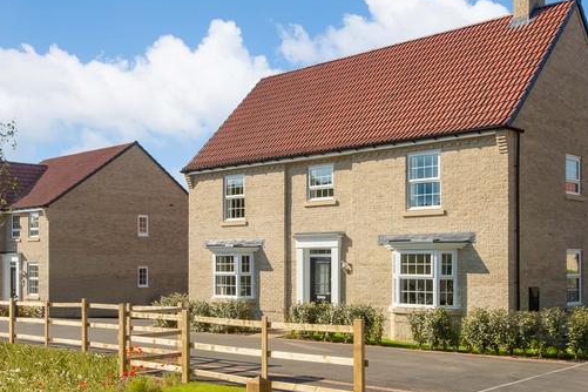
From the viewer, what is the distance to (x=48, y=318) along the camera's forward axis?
19.5m

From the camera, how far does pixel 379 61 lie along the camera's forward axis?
2950 cm

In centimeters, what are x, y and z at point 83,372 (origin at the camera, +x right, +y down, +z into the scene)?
(-448, 377, 1565)

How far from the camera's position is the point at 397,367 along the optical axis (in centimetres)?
1719

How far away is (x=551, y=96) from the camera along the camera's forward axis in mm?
24244

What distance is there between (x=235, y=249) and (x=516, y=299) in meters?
11.6

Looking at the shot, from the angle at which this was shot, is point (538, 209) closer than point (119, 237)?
Yes

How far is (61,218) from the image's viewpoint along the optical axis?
40.2 metres

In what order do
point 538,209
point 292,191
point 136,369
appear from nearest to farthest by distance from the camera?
1. point 136,369
2. point 538,209
3. point 292,191

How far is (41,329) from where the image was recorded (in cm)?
2659

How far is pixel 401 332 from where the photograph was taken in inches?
915

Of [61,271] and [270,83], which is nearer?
[270,83]

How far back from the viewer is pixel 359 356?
1205 cm

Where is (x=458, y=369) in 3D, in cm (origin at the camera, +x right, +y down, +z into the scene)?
(386, 406, 1704)

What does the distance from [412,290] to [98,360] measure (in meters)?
10.7

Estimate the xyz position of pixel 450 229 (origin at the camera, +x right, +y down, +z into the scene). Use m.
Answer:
(4.86, 1.05, 23.00)

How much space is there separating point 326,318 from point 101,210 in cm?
2117

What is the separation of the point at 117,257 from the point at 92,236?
6.58 ft

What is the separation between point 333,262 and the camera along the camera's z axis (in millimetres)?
25763

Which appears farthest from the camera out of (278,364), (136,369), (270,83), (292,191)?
(270,83)

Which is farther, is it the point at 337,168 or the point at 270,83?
the point at 270,83

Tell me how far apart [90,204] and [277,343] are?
21.9 metres

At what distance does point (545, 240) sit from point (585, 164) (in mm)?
4393
